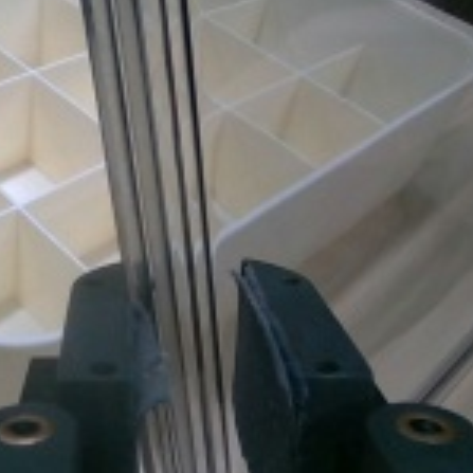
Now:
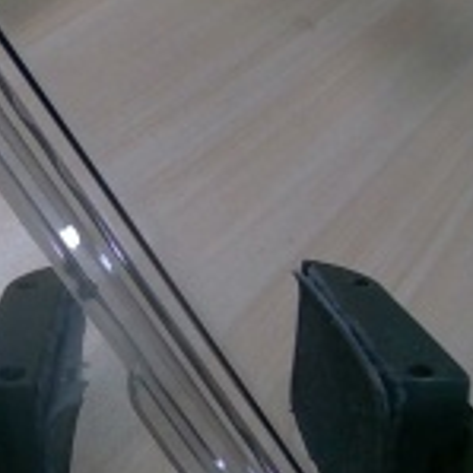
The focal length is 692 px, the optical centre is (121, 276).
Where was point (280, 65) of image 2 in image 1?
out of view
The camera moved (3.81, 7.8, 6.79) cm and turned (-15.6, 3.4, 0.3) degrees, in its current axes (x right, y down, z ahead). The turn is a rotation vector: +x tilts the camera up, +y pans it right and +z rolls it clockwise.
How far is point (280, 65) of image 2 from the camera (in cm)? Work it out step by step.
In image 1: out of view, so can't triangulate
Depth by eye ≈ 18.6 cm
